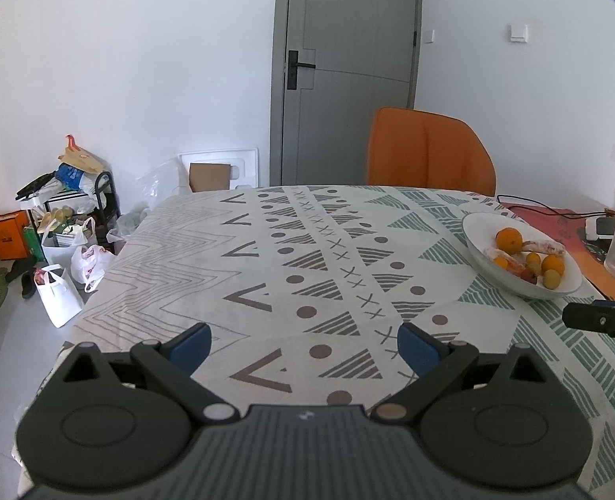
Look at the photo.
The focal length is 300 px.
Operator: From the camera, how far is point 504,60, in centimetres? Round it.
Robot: Depth: 84 centimetres.
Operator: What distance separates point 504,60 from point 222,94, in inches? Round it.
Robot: They're about 56 inches apart.
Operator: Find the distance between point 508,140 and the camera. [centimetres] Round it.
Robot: 96 centimetres or so.
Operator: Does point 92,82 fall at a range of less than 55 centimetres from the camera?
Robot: No
